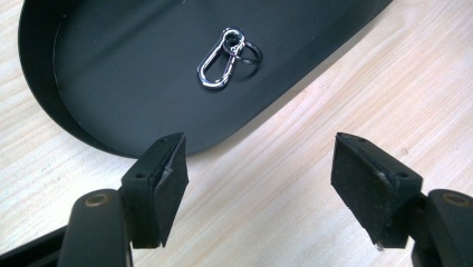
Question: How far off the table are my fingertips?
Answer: 6.4 cm

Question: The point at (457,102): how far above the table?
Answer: 0.0 cm

